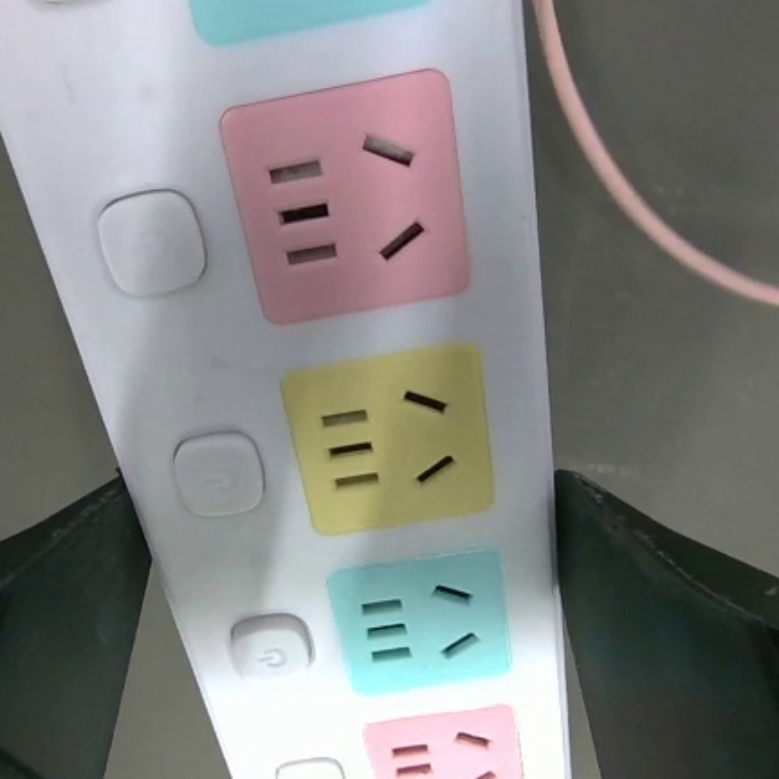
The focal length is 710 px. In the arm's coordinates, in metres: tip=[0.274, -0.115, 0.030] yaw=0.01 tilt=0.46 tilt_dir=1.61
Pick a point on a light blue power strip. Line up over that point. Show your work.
Light blue power strip: pixel (238, 2)
Spot straight below the gripper: (350, 490)
Gap right in the picture ≈ -0.014 m
Gap up in the picture ≈ 0.088 m
Picture right, in the arm's axes = (cos(yaw), sin(yaw)) = (cos(0.01), sin(0.01)) = (1.000, 0.010)
Picture up, in the arm's axes = (-sin(yaw), cos(yaw)) = (-0.010, 1.000)
Move = gap right × picture right + gap up × picture up = -0.014 × (1.000, 0.010) + 0.088 × (-0.010, 1.000) = (-0.015, 0.088) m
Goal = tip + move = (0.274, -0.115) + (-0.015, 0.088) = (0.259, -0.027) m
Distance to move = √((-0.015)² + 0.088²) = 0.089 m
Lined up before moving (within 0.02 m)? 0.089 ≥ 0.02, so no
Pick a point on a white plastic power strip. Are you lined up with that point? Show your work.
White plastic power strip: pixel (298, 282)
Spot straight below the gripper: (350, 490)
Gap right in the picture ≈ -0.008 m
Gap up in the picture ≈ 0.049 m
Picture right, in the arm's axes = (cos(yaw), sin(yaw)) = (cos(0.01), sin(0.01)) = (1.000, 0.010)
Picture up, in the arm's axes = (-sin(yaw), cos(yaw)) = (-0.010, 1.000)
Move = gap right × picture right + gap up × picture up = -0.008 × (1.000, 0.010) + 0.049 × (-0.010, 1.000) = (-0.008, 0.049) m
Goal = tip + move = (0.274, -0.115) + (-0.008, 0.049) = (0.266, -0.066) m
Distance to move = √((-0.008)² + 0.049²) = 0.050 m
Lined up (within 0.02 m)? 0.050 ≥ 0.02, so no
